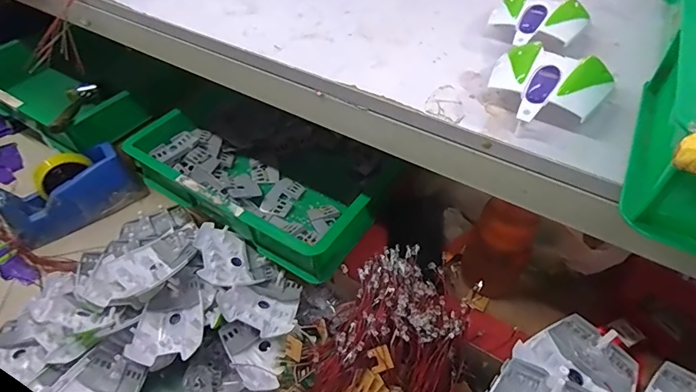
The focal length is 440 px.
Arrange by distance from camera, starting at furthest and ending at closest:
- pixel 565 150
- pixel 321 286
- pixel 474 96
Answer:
1. pixel 321 286
2. pixel 474 96
3. pixel 565 150

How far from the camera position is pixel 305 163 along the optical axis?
2.425 ft

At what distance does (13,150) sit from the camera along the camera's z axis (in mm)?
907

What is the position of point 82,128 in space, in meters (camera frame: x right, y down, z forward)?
(-0.467, -0.118, 0.776)

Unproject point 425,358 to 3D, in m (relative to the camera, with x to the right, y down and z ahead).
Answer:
(0.085, 0.179, 0.477)

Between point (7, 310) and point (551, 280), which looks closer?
point (551, 280)

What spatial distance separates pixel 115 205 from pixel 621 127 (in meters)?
0.773

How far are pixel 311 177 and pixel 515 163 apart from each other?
443 millimetres

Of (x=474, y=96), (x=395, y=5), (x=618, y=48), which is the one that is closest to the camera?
(x=474, y=96)

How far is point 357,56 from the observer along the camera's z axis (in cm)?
43.0

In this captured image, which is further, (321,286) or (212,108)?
(212,108)

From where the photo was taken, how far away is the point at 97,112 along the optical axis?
77.3 cm

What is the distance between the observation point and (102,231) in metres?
0.788

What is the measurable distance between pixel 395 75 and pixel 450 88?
52mm

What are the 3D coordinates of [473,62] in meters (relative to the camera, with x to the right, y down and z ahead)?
(0.121, -0.129, 0.421)

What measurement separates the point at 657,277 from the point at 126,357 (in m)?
0.655

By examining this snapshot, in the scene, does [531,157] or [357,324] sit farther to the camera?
[357,324]

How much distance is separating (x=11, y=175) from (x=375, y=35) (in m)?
0.819

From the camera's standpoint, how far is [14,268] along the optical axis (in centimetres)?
71.1

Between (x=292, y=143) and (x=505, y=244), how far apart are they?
0.394m

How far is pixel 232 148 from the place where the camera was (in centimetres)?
72.7

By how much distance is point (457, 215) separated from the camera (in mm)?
608

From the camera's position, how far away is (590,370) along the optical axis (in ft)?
1.265
